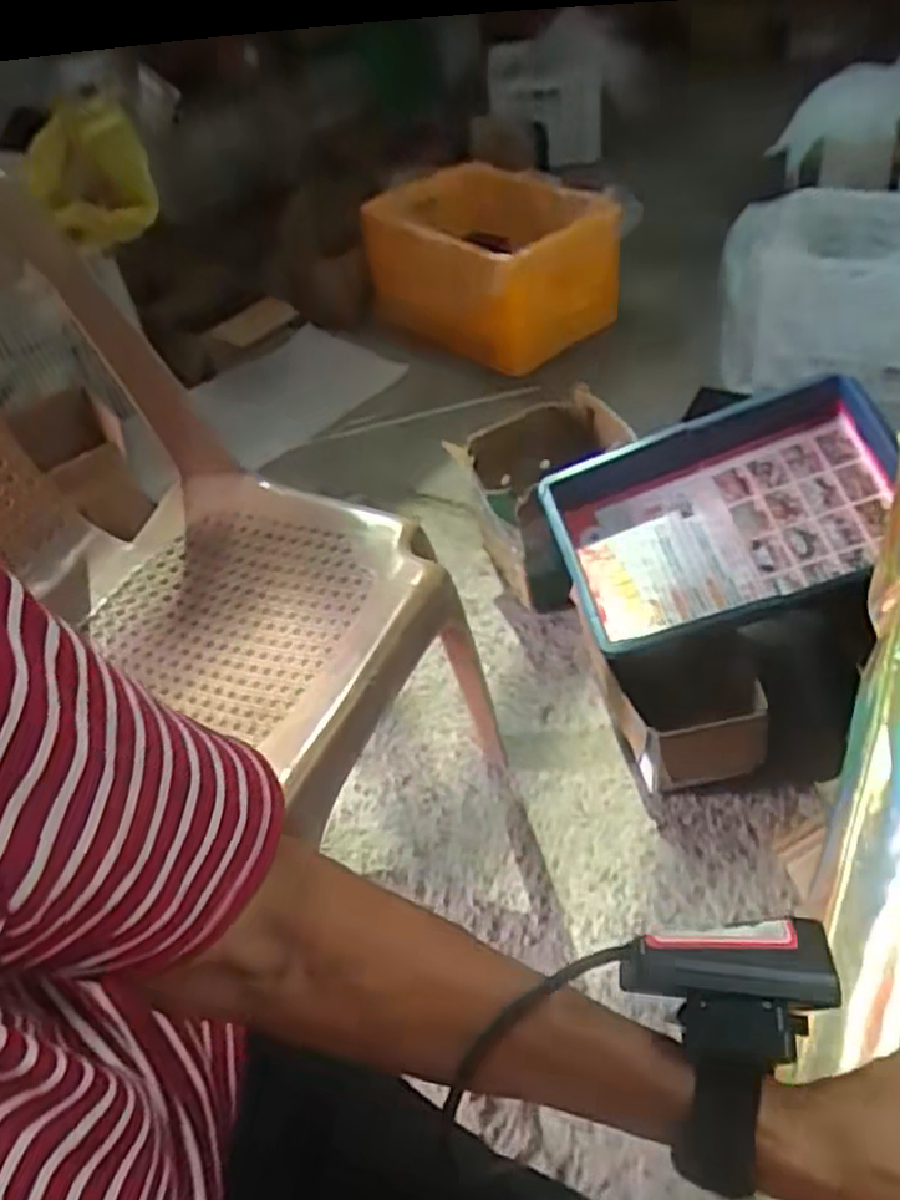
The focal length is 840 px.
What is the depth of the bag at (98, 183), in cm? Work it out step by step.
Opposite edges: (61, 102), (124, 244)
True span ≈ 25.1 cm
Span in the image = sqrt((124 - 61)^2 + (244 - 102)^2) = 155 px
Distance = focal length * true span / span in the image = 840 * 25.1 / 155 = 136.0 cm
